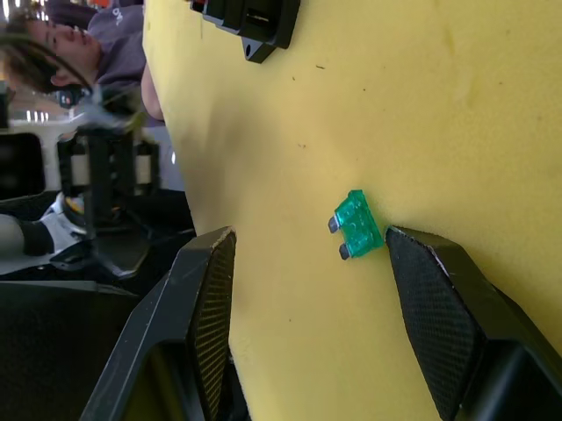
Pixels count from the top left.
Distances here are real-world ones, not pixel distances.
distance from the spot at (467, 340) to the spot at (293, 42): 13cm
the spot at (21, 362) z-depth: 22cm
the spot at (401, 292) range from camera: 9cm
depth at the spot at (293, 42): 14cm
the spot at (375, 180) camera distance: 10cm
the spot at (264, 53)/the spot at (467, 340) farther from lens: the spot at (264, 53)
